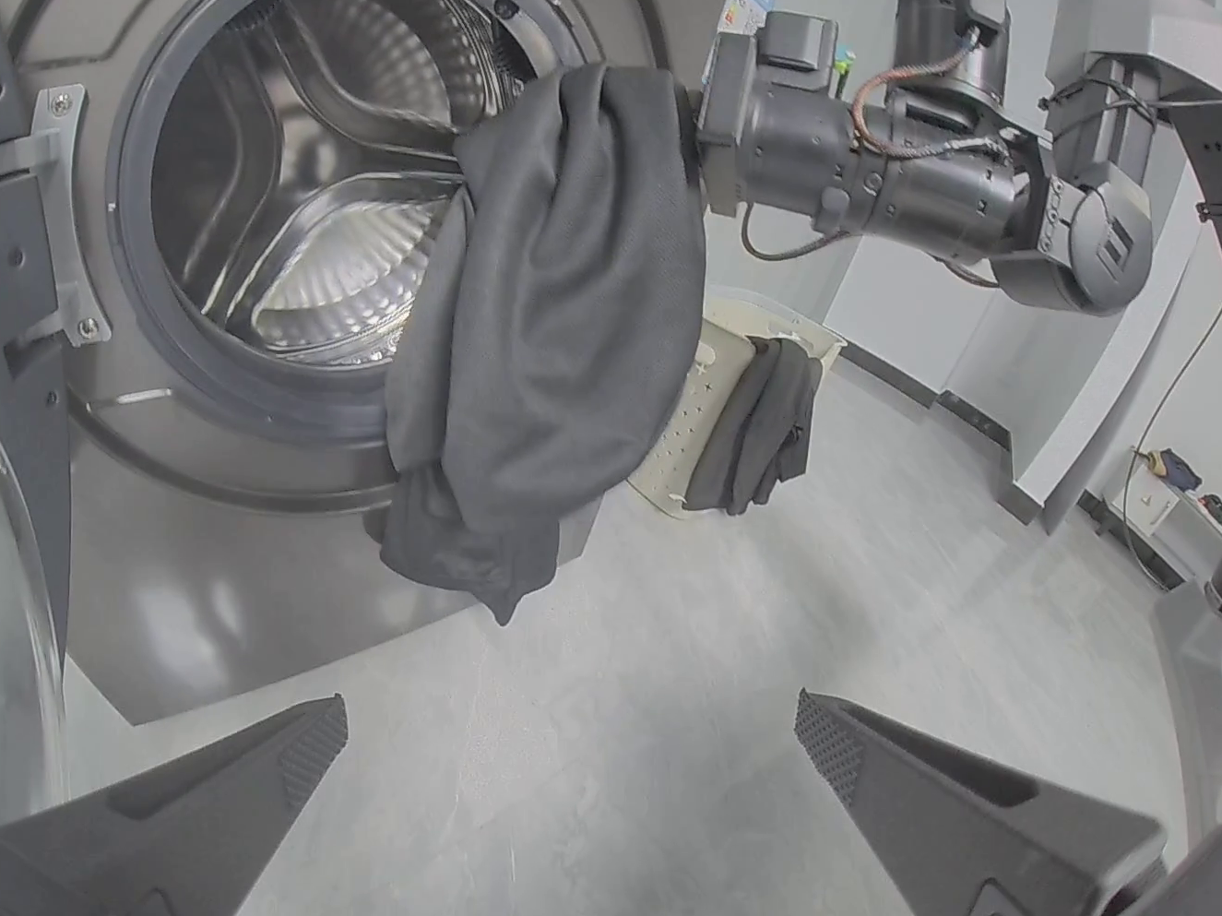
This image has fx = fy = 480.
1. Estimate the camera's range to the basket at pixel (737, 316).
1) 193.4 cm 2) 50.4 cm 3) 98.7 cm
3
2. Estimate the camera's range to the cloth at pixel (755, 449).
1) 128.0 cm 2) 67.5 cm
2
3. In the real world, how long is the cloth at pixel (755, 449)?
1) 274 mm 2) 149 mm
1
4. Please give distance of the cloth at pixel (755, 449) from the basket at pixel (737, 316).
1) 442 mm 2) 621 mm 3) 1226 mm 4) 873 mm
1
